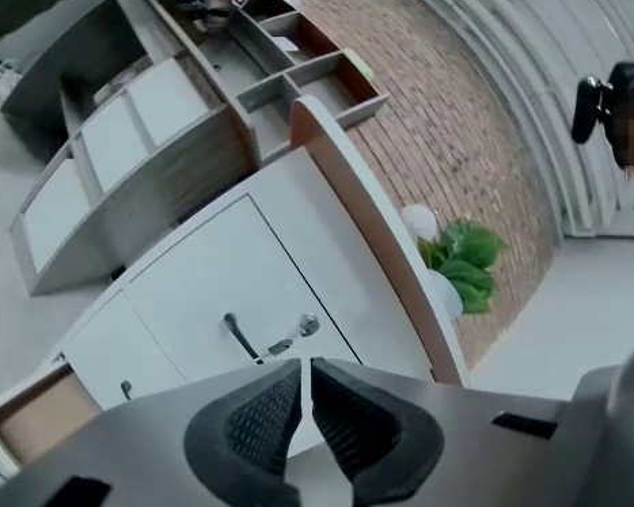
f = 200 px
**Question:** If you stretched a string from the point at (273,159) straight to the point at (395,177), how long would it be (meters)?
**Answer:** 0.52 m

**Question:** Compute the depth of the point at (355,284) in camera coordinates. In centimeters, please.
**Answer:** 22 cm

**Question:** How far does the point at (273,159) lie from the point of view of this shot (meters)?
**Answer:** 0.66 m

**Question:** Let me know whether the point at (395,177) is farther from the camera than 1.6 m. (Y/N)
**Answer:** N

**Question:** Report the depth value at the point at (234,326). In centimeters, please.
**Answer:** 19 cm

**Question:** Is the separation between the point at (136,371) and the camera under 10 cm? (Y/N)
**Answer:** N

